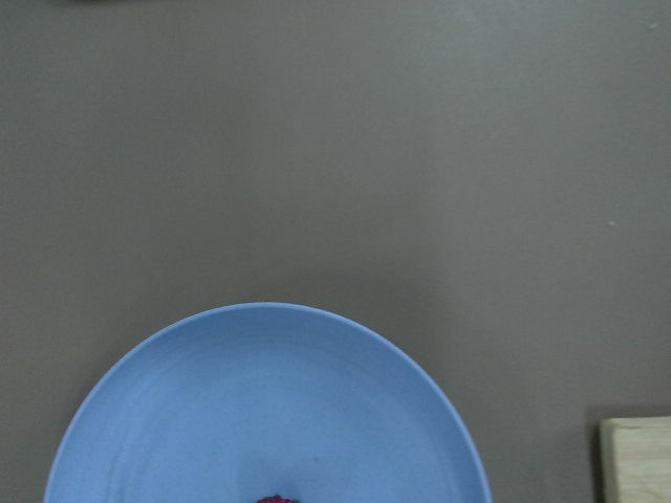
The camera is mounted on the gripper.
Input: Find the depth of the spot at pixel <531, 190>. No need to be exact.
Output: 27 cm
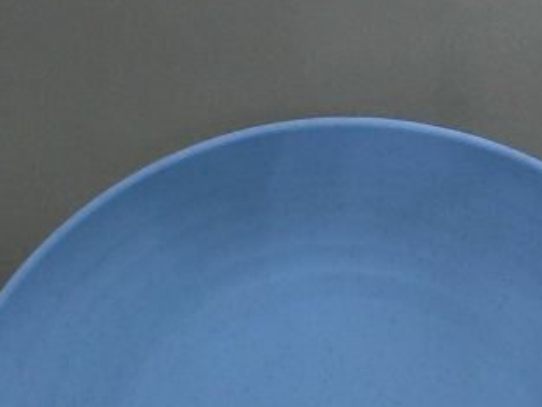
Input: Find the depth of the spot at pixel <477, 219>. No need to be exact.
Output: 22 cm
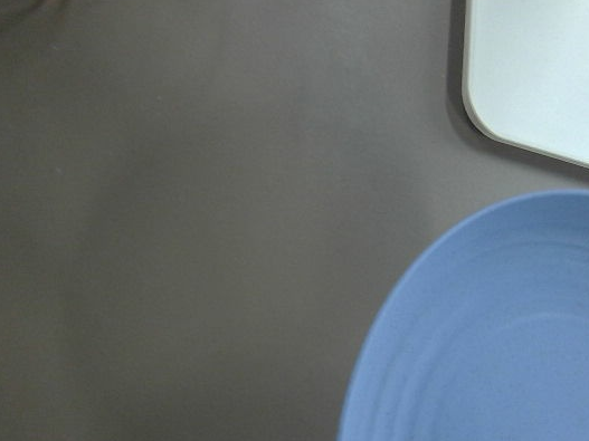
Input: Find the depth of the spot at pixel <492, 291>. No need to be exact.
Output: 20 cm
